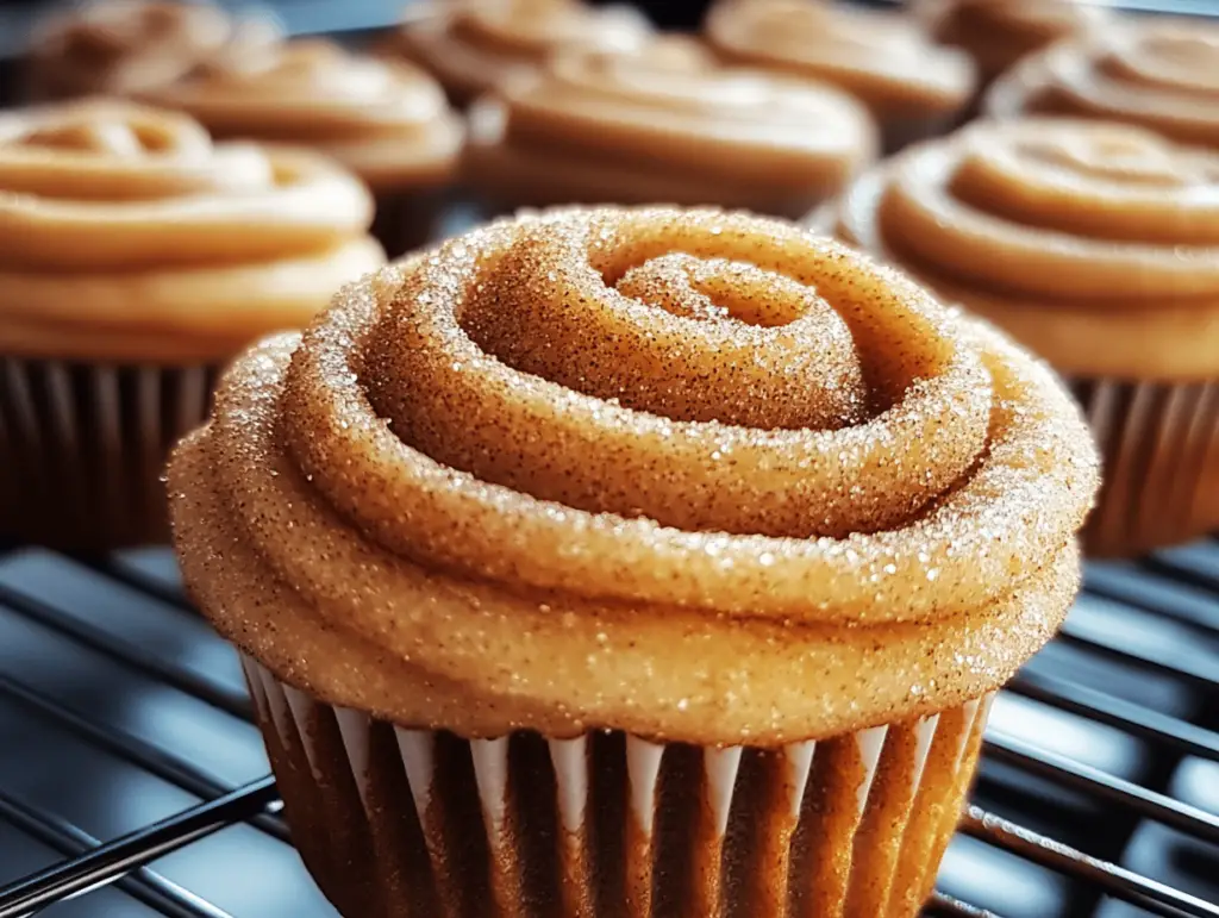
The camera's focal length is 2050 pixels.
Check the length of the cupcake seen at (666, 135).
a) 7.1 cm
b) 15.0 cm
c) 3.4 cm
a
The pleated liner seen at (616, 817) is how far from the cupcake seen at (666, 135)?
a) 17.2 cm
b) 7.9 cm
a
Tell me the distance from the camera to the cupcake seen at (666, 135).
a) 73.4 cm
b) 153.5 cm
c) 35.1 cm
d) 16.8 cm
c
